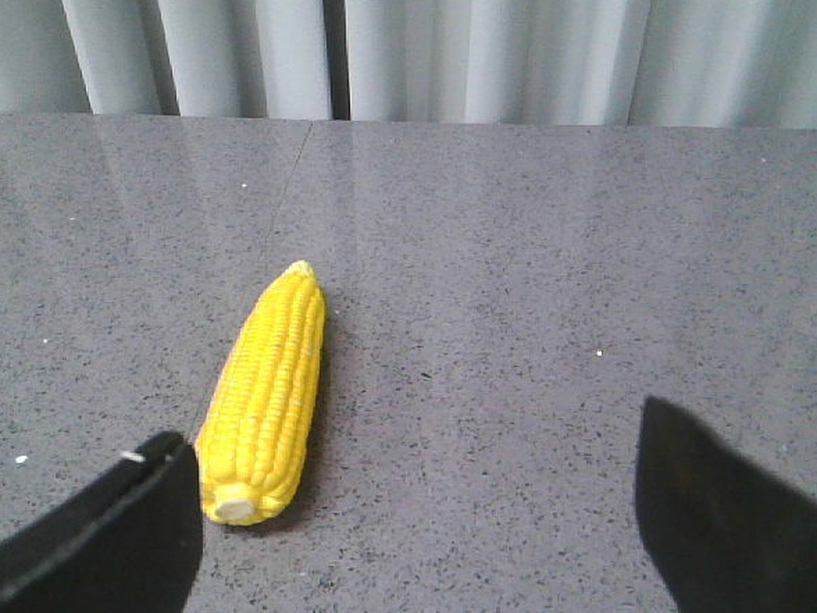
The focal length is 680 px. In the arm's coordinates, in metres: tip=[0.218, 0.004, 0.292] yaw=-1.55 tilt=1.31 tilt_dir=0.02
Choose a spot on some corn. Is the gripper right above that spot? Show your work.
Corn: pixel (254, 430)
Where the gripper would land: below the image
Gap right in the image ≈ -0.076 m
Gap up in the image ≈ 0.131 m
Image right, in the arm's axes = (cos(yaw), sin(yaw)) = (cos(-1.55), sin(-1.55)) = (0.021, -1.000)
Image up, in the arm's axes = (-sin(yaw), cos(yaw)) = (1.000, 0.021)
Move = gap right × image right + gap up × image up = -0.076 × (0.021, -1.000) + 0.131 × (1.000, 0.021) = (0.129, 0.079) m
New position = tip + move = (0.218, 0.004) + (0.129, 0.079) = (0.347, 0.083) m
Distance to move = √(0.129² + 0.079²) = 0.151 m
Lined up (within 0.02 m)? 0.151 ≥ 0.02, so no
